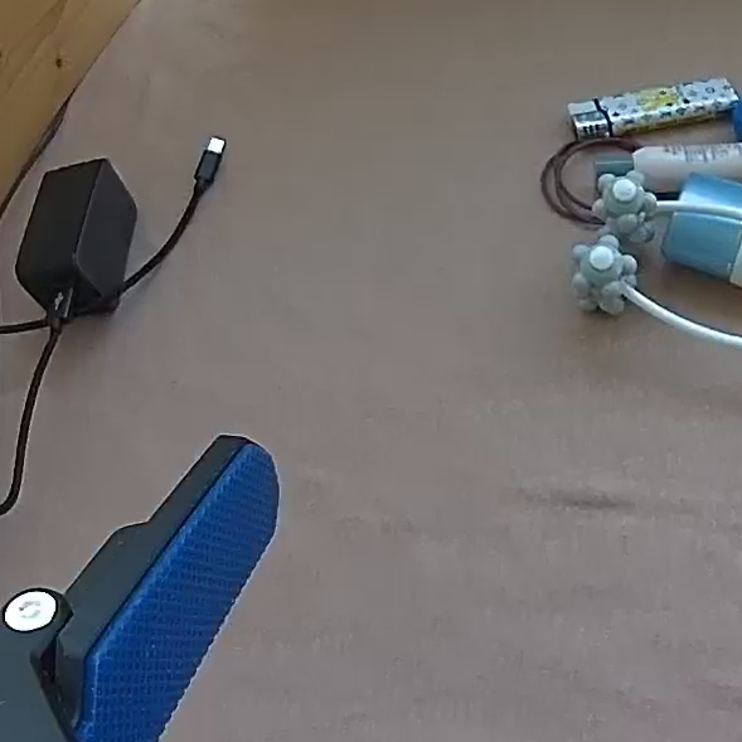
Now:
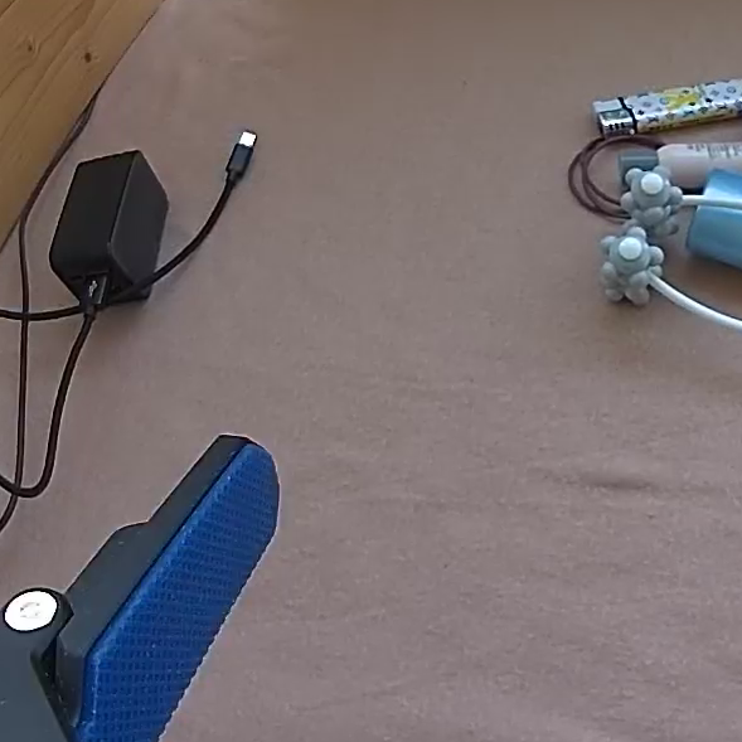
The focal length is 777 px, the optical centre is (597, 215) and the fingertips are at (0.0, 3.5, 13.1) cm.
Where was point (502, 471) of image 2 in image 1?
[472, 492]
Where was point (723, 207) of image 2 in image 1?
[700, 213]
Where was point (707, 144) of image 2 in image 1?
[684, 147]
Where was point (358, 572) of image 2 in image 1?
[326, 597]
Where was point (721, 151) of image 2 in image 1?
[698, 154]
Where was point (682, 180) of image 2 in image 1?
[657, 185]
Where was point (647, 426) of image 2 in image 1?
[622, 445]
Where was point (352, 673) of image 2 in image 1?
[320, 700]
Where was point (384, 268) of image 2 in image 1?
[352, 281]
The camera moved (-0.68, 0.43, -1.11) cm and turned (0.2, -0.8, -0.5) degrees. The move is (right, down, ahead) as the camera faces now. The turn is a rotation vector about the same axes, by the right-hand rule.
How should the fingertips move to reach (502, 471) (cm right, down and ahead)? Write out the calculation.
Match in image 1: (472, 492)
Lens distortion: too large to triangulate
Depth by eye ≈ 27.2 cm
Right of the camera ≈ -3.5 cm
Down from the camera ≈ 9.4 cm
From the fingertips = (right, down, depth) - fingertips = (-3.5, 9.4, 27.2) - (0.0, 3.5, 13.1) = (-3.5, 5.9, 14.1) cm
Between the fingers? no
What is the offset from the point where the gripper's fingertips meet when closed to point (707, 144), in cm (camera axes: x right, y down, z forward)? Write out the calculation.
Match in image 1: (684, 147)
Lens distortion: too large to triangulate
Depth by eye ≈ 34.7 cm
Right of the camera = (x - centre x) · depth / focal length = (707 - 597) · 34.7 / 777 = 4.9 cm
Down from the camera = (y - centre y) · depth / focal length = (144 - 215) · 34.7 / 777 = -3.2 cm
From the fingertips = (right, down, depth) - fingertips = (4.9, -3.2, 34.7) - (0.0, 3.5, 13.1) = (4.9, -6.7, 21.6) cm
Between the fingers? no
